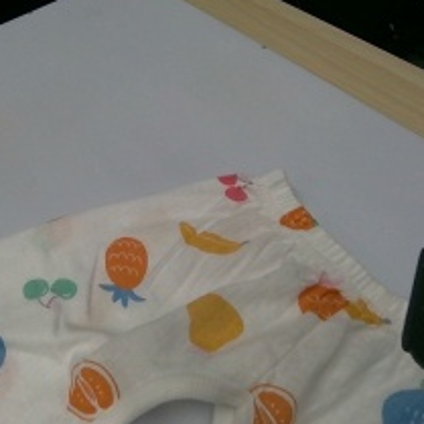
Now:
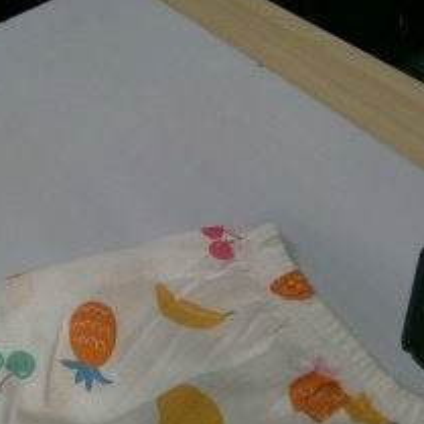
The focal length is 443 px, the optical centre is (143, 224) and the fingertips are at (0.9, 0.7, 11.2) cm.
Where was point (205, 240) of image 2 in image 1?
[222, 186]
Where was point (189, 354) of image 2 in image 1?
[212, 273]
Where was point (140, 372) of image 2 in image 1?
[170, 290]
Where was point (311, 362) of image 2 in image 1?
[316, 276]
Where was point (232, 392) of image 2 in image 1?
[250, 300]
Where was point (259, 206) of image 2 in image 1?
[267, 159]
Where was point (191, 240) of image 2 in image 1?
[209, 187]
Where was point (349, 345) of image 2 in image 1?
[348, 262]
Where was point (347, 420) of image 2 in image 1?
[348, 318]
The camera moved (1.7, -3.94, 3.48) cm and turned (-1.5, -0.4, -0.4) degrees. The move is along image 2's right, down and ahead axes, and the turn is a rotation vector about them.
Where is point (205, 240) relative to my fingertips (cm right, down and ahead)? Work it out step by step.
Same point in image 1: (222, 186)
Lens distortion: small
Without the rotation = (222, 186) rotated by (1.5, 0.4, 0.4) degrees = (226, 175)
Disparity in y = 175 - 240 = -65 px
Pixels from centre = 175 - 224 = -49 px
Depth = (focal length * move down - pixels from centre * move ahead) / disparity = (443 * (-3.94) - (-49) * 3.48) / (-65) = (-1745.42 - (-170.52)) / (-65) = -1574.9 / (-65) = 24.2 cm
Right of the camera = (x - centre x) * depth / focal length = (205 - 143) * 24.2 / 443 = 3.4 cm
Down from the camera = (y - centre y) * depth / focal length = (240 - 224) * 24.2 / 443 = 0.9 cm
From the fingertips = (right, down, depth) - fingertips = (3.4, 0.9, 24.2) - (0.9, 0.7, 11.2) = (2.5, 0.2, 13.0) cm
Is that point where the fingertips would close? no
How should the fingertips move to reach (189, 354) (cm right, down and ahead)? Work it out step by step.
Same point in image 1: (212, 273)
Lens distortion: small
Without the rotation = (212, 273) rotated by (1.5, 0.4, 0.4) degrees = (215, 262)
Disparity in y = 262 - 354 = -92 px
Pixels from centre = 262 - 224 = 38 px
Depth = (focal length * move down - pixels from centre * move ahead) / disparity = (443 * (-3.94) - 38 * 3.48) / (-92) = (-1745.42 - 132.24) / (-92) = -1877.66 / (-92) = 20.4 cm
Right of the camera = (x - centre x) * depth / focal length = (189 - 143) * 20.4 / 443 = 2.1 cm
Down from the camera = (y - centre y) * depth / focal length = (354 - 224) * 20.4 / 443 = 6.0 cm
From the fingertips = (right, down, depth) - fingertips = (2.1, 6.0, 20.4) - (0.9, 0.7, 11.2) = (1.2, 5.3, 9.2) cm
Is that point where the fingertips would close? no
